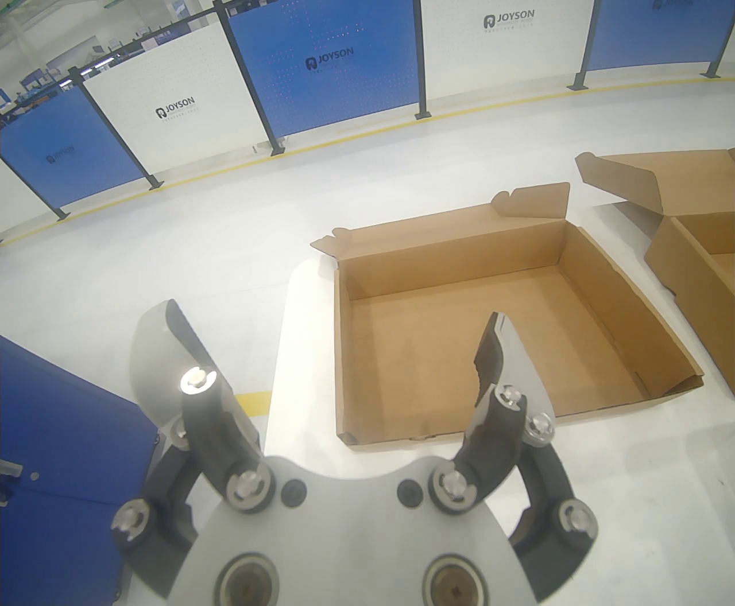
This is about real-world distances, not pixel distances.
Straight-line distance, pixel [205, 99] to pixel [451, 27]? Answer: around 2.38 m
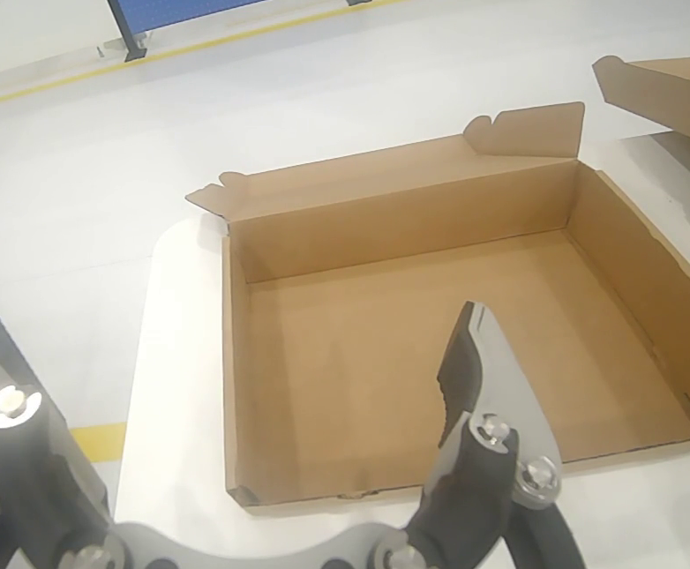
Straight-line distance, pixel [572, 100] to pixel [95, 354]? Answer: around 2.12 m
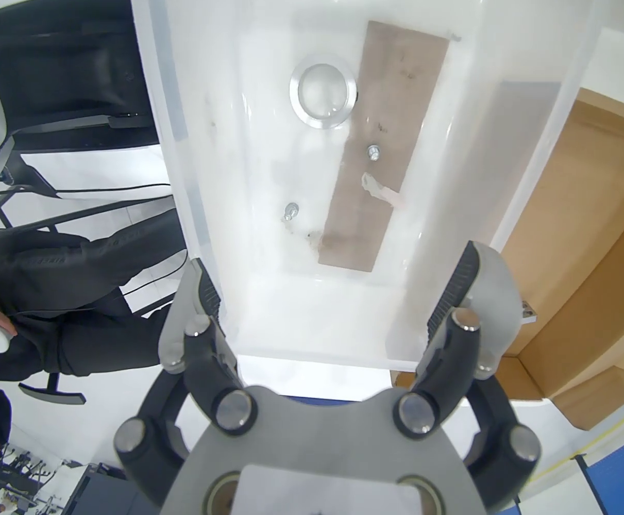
Straight-line distance, pixel [487, 372] to pixel [112, 481]? Answer: around 5.21 m
